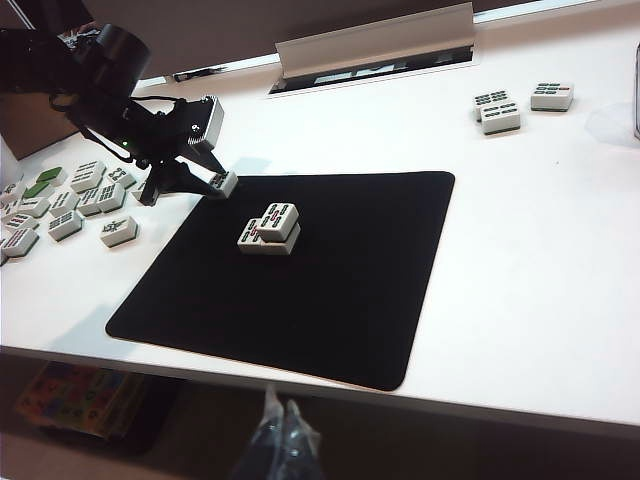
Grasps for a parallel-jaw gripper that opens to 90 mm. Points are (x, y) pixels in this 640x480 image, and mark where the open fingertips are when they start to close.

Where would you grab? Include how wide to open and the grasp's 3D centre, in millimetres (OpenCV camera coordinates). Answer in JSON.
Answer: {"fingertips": [[469, 123], [522, 109]], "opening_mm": 66, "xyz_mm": [222, -159, 596]}

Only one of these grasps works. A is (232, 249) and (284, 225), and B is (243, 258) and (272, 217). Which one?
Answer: B

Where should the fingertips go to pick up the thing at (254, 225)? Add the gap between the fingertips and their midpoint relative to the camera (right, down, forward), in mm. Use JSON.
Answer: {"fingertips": [[265, 259], [305, 213]], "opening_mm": 79, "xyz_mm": [-47, -3, 537]}

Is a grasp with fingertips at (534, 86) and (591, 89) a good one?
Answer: No

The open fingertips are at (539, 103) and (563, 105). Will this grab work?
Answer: No

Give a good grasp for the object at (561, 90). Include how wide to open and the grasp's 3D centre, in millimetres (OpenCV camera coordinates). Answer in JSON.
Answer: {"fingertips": [[525, 100], [583, 103]], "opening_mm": 69, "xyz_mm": [289, -174, 581]}

